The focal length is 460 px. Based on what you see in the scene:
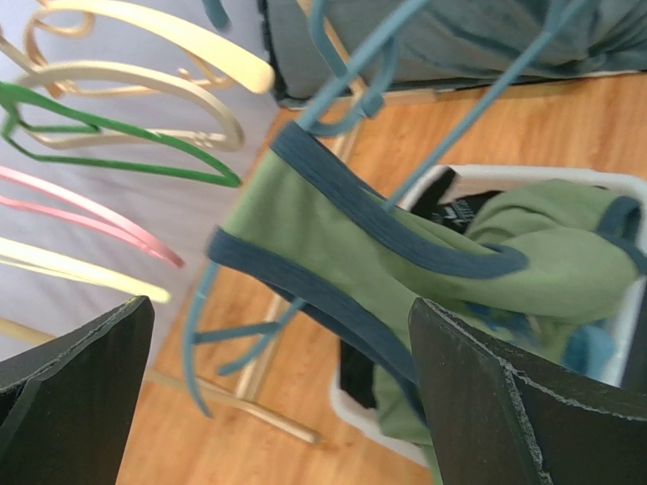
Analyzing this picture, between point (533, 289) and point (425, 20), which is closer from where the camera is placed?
point (533, 289)

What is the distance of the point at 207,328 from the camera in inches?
32.70

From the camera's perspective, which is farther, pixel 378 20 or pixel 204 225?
pixel 204 225

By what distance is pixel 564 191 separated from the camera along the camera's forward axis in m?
0.469

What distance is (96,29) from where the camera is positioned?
0.684 m

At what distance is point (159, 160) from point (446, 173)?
503 mm

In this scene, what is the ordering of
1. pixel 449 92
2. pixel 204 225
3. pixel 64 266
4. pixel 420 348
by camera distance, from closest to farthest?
pixel 420 348
pixel 64 266
pixel 449 92
pixel 204 225

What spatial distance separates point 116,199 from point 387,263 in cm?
63.2

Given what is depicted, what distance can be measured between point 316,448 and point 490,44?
0.628m

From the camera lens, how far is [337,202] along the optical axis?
0.229 m

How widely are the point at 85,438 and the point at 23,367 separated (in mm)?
22

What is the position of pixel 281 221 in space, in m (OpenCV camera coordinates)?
(-0.021, -0.010, 0.224)

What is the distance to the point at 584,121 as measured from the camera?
66.4 centimetres

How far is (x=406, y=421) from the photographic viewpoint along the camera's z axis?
1.459 feet

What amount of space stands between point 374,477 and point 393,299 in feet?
1.334

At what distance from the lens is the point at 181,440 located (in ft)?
2.438

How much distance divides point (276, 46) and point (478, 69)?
40.2cm

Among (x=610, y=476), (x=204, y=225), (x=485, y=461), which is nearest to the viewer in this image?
(x=610, y=476)

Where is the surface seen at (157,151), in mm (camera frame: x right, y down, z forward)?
(-299, -164, 801)

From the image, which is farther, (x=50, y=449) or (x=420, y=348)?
(x=420, y=348)

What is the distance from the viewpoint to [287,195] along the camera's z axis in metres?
0.218

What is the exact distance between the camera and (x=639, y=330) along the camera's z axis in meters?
0.522

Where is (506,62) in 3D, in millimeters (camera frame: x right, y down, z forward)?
(268, -266, 700)
